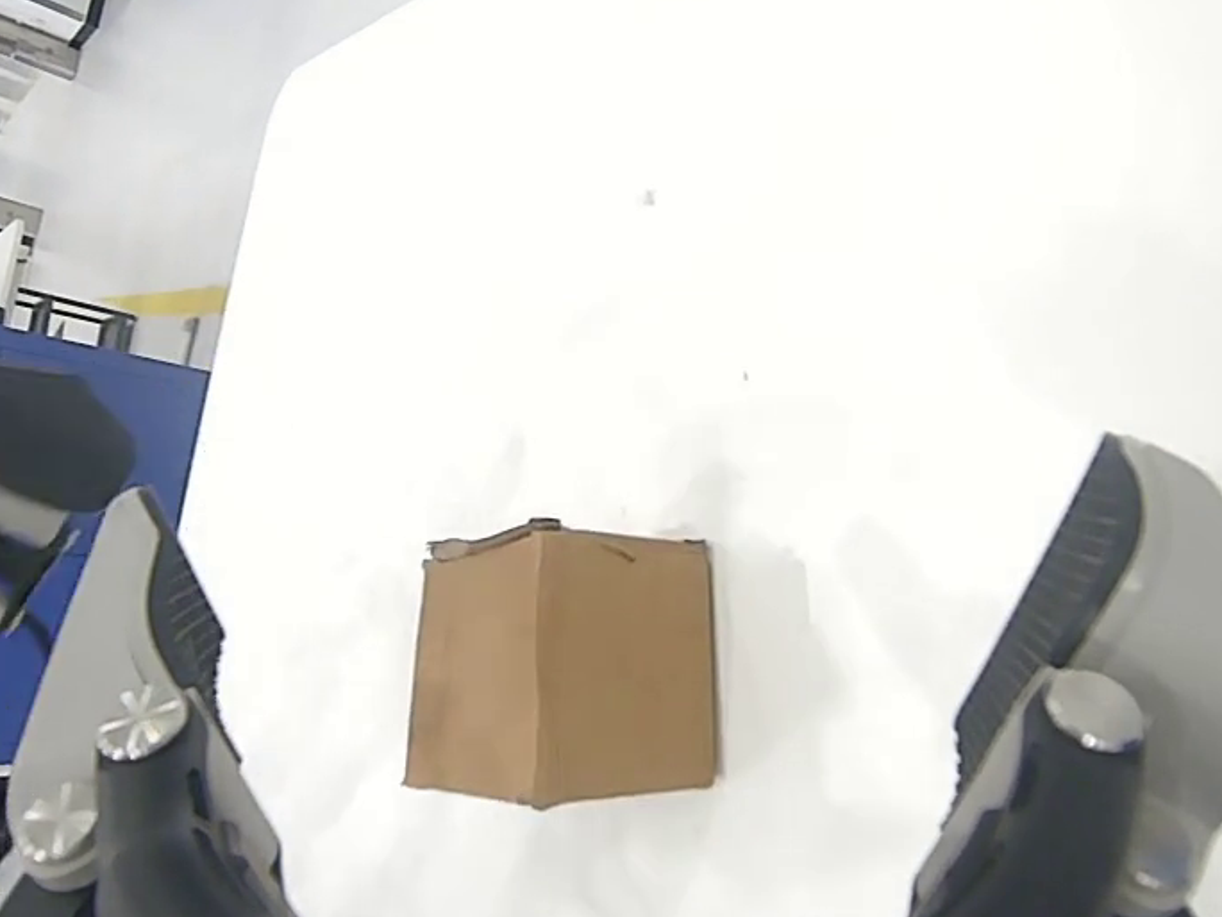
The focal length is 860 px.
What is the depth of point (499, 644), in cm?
28.3
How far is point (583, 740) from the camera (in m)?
0.27
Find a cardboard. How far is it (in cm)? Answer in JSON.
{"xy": [560, 655], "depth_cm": 27.2}
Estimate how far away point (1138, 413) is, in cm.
22.5
